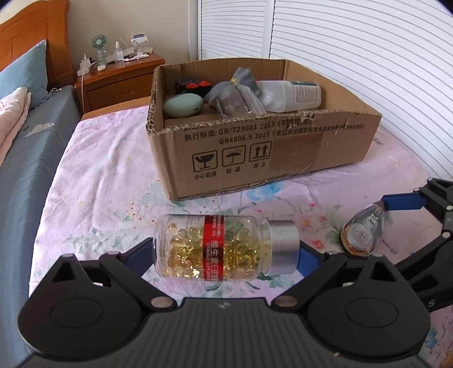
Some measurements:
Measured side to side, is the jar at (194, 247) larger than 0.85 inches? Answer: Yes
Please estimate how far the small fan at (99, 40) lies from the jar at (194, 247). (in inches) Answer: 49.1 inches
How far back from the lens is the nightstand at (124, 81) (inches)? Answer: 33.2 inches
